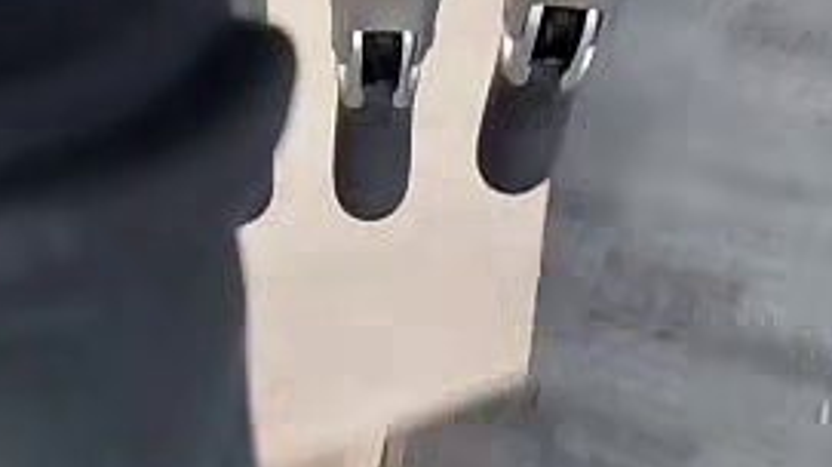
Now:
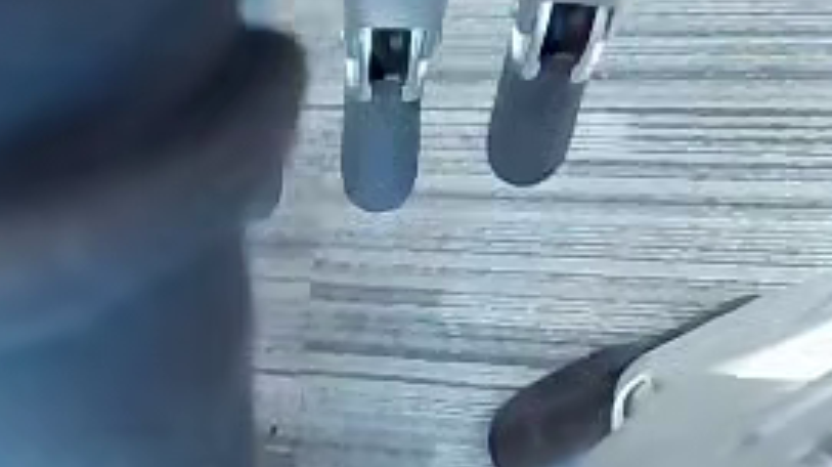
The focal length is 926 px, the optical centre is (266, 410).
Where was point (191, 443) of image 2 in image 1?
on the gripper
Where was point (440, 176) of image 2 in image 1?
[747, 228]
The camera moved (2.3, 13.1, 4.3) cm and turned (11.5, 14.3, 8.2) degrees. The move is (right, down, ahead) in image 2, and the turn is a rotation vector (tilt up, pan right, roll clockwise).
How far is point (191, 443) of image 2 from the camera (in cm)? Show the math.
Match in image 1: it moves with the camera, so can't triangulate
Depth by eye ≈ 4.9 cm
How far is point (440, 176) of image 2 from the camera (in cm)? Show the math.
Match in image 1: (747, 228)
Lens distortion: small
Corrected for the turn = (747, 228) rotated by (-11.5, -14.3, -8.2) degrees = (461, 380)
Disparity in y = 380 - 176 = 204 px
Pixels from centre = 380 - 410 = -30 px
Depth = (focal length · move down - pixels from centre · move ahead) / disparity = (926 · 13.1 - (-30) · 4.3) / 204 = (12130.6 - (-129)) / 204 = 12259.6 / 204 = 60.1 cm
